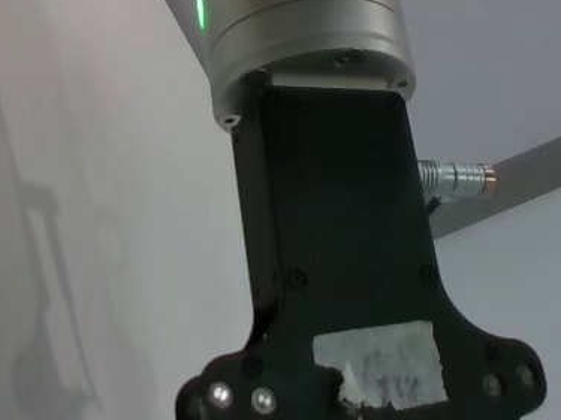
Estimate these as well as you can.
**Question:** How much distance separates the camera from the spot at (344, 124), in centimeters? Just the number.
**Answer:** 19.5

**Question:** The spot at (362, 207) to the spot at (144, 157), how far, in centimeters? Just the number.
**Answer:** 21.7

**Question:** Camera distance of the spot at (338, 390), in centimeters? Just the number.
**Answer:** 17.0

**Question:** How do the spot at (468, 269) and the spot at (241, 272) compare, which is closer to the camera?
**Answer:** spot at (241, 272)

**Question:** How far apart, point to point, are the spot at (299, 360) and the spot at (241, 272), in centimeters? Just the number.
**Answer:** 30.3

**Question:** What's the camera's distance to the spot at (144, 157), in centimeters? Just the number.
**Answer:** 38.9

